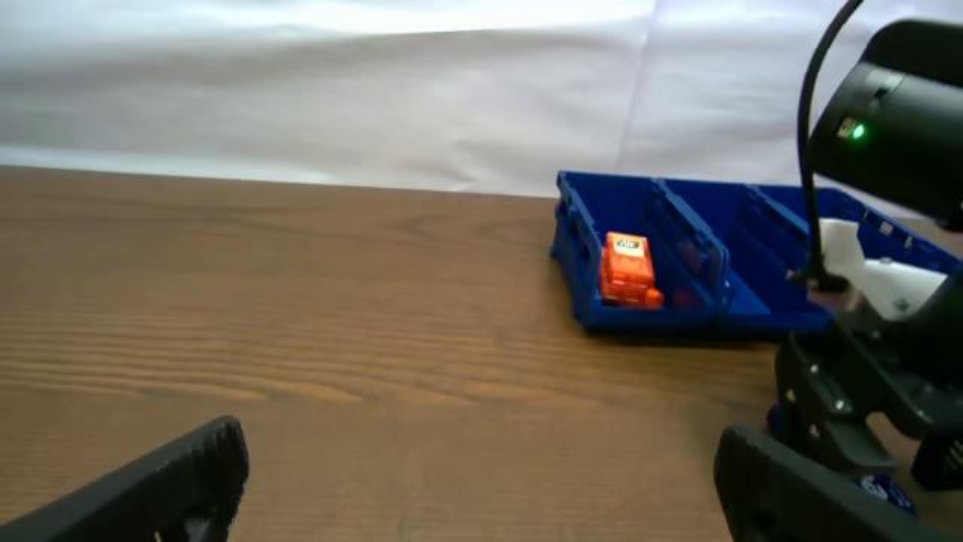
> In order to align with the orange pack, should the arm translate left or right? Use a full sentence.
To grasp the orange pack, the jaws have to slide right.
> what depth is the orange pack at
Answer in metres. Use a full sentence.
The orange pack is at a depth of 0.403 m.
